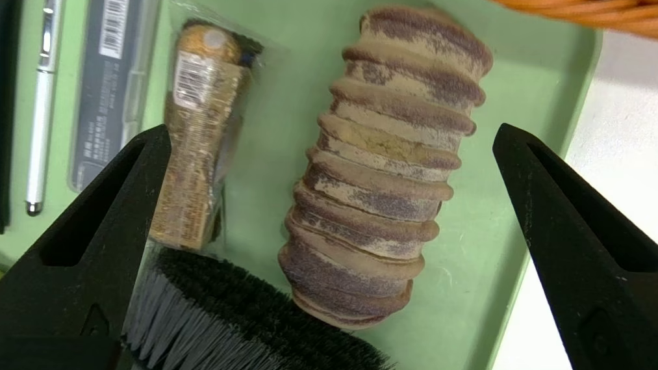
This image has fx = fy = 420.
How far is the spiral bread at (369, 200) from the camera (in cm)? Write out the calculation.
True size: about 15.0 cm
Endpoints: (327, 322), (437, 10)
Size in the image = sqrt((437 - 327)^2 + (322 - 10)^2) = 331 px
Depth = focal length * true size / size in the image = 420 * 15.0 / 331 = 19.0 cm
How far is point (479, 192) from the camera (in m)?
0.215
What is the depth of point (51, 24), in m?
0.248
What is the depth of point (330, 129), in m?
0.189
